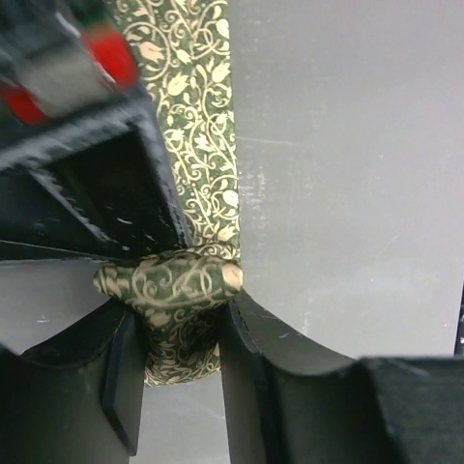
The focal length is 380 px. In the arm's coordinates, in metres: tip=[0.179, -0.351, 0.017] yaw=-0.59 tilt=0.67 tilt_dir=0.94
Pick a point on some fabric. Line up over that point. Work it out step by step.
Fabric: at (178, 38)
Where the gripper would land: (182, 281)
Offset right in the picture ≈ -0.001 m
Offset up in the picture ≈ 0.088 m
Picture right, in the arm's axes = (cos(yaw), sin(yaw)) = (cos(-0.59), sin(-0.59)) = (0.831, -0.556)
Picture up, in the arm's axes = (-sin(yaw), cos(yaw)) = (0.556, 0.831)
Move = offset right × picture right + offset up × picture up = -0.001 × (0.831, -0.556) + 0.088 × (0.556, 0.831) = (0.048, 0.074) m
New position = tip + move = (0.179, -0.351) + (0.048, 0.074) = (0.227, -0.277) m
Distance to move = √(0.048² + 0.074²) = 0.088 m
Lined up to begin with (within 0.02 m)? 0.088 ≥ 0.02, so no
